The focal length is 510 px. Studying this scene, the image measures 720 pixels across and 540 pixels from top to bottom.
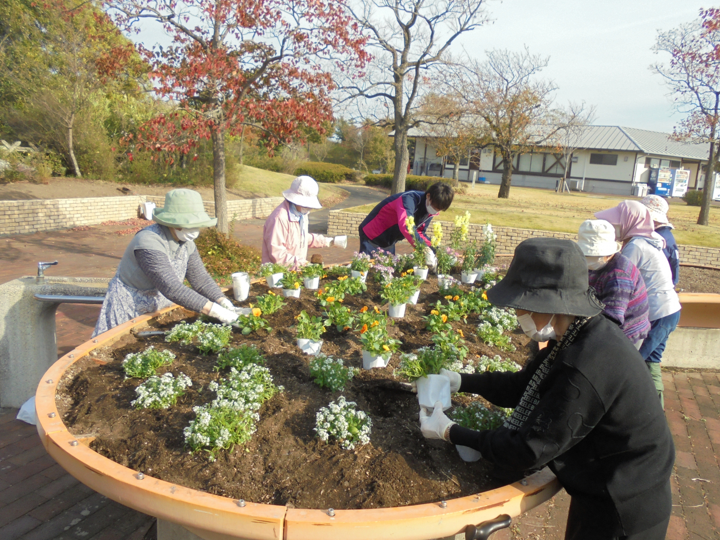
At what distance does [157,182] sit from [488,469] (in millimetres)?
16595

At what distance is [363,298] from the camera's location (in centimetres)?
420

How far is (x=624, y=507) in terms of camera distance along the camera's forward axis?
162cm

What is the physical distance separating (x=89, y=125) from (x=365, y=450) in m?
16.3

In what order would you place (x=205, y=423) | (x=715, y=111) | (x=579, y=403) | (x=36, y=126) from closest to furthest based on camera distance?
(x=579, y=403), (x=205, y=423), (x=715, y=111), (x=36, y=126)

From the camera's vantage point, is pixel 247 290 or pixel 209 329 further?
pixel 247 290

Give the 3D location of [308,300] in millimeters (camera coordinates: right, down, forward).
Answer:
(-396, 232, 3975)

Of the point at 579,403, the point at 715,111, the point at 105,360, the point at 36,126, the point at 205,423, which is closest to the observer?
the point at 579,403

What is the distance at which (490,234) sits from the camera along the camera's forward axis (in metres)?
5.31

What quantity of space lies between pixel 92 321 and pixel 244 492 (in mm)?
4787

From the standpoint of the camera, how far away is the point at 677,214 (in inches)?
739

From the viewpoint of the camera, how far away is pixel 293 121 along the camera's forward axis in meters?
7.79

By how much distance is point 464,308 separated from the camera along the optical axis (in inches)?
153

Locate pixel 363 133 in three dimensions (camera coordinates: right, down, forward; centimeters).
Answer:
(26, -994, 3749)

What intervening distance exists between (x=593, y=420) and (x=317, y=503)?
3.12 ft

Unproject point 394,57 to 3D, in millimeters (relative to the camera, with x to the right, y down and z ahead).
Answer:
(939, -5840, 14174)

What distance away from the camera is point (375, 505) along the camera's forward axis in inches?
69.9

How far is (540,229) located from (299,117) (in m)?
6.66

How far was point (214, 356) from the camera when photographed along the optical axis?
293 centimetres

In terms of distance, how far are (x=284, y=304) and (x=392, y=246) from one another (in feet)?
7.01

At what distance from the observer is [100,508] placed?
2.87m

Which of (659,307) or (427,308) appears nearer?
(659,307)

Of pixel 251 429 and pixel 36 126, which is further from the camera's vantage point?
pixel 36 126
